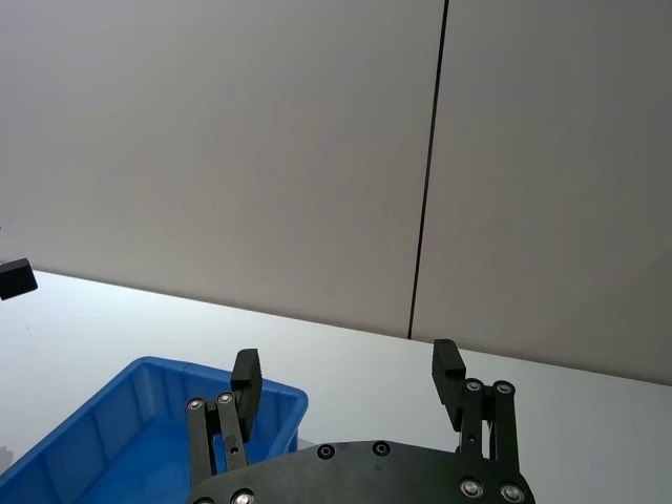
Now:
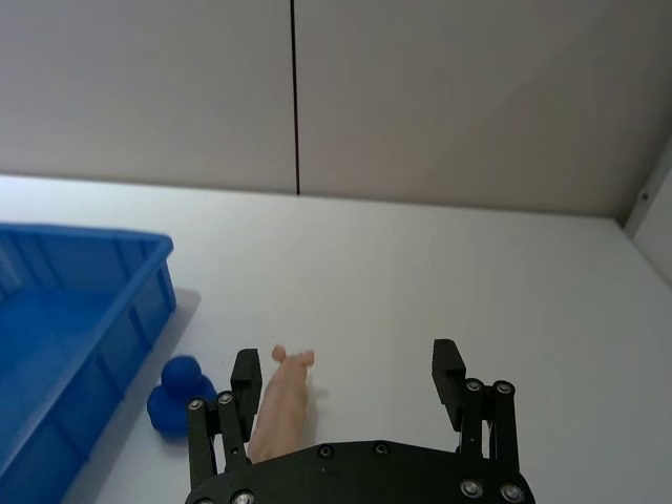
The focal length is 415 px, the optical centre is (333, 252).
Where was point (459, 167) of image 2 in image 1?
[588, 330]
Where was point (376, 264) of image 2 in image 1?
hidden
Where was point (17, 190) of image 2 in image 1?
[153, 308]
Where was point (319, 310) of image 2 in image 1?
hidden
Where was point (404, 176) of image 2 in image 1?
[525, 333]
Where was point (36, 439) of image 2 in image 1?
out of view
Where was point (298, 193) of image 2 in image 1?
[409, 337]
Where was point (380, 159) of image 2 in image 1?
[501, 313]
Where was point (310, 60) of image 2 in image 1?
[439, 219]
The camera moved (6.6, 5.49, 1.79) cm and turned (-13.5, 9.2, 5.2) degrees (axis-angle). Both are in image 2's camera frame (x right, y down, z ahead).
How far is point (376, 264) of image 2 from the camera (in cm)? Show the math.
Match in image 1: hidden, so can't triangulate
Depth by eye: about 45.2 cm
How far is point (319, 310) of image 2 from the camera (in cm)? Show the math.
Match in image 1: hidden, so can't triangulate
Depth by eye: about 39.5 cm
